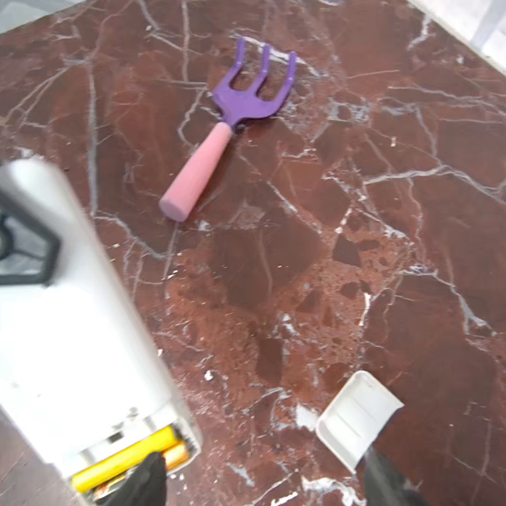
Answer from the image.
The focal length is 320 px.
Prompt: Is the arm lined up on the purple fork at column 240, row 104, give or take 0.041 meters? (Y/N)
Response: N

Prompt: Project the fingertip-to-purple fork at column 240, row 104 vector onto the approach axis: how long is it? Answer in a sentence.
Response: The along-axis distance from the fingertips to the purple fork at column 240, row 104 works out to 0.310 meters.

